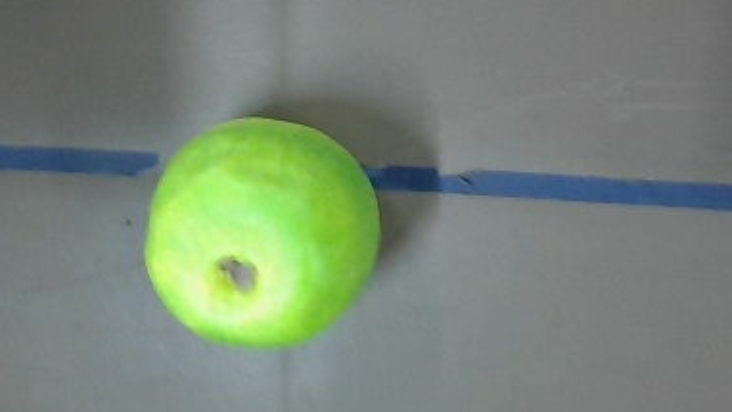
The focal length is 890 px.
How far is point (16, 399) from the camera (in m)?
0.38
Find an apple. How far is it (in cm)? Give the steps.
Position in the image: (263, 227)
Endpoints: (150, 220), (379, 246)
Apparent size = √((379 - 150)² + (246 - 220)²) = 230 px
Real size ≈ 7.6 cm
Distance = focal length × real size / apparent size = 890 × 7.6 / 230 = 29.4 cm
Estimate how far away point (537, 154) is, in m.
0.33
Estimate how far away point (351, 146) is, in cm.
33.8
